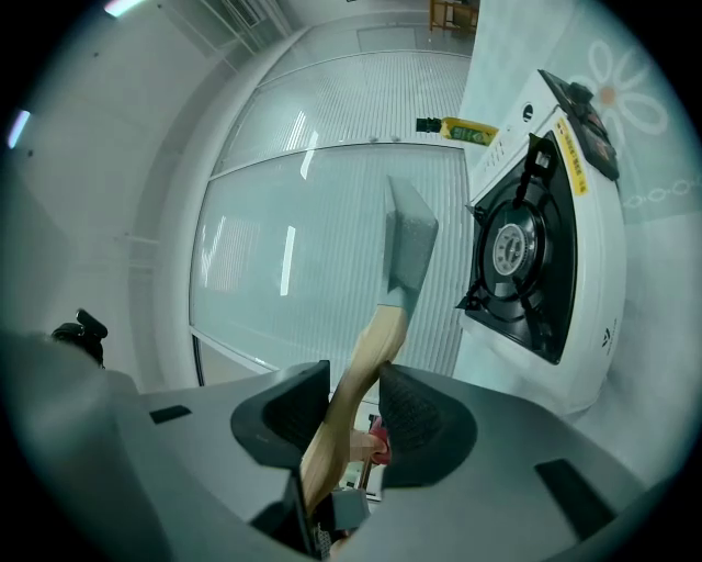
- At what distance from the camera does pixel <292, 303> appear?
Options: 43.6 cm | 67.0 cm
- 67.0 cm
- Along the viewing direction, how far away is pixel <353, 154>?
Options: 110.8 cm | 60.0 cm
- 60.0 cm
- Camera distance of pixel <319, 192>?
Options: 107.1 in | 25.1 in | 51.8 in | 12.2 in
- 25.1 in
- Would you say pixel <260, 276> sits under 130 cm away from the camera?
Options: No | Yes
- Yes
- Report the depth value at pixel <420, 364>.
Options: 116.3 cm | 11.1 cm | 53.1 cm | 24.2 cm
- 53.1 cm
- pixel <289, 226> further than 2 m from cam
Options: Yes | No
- No
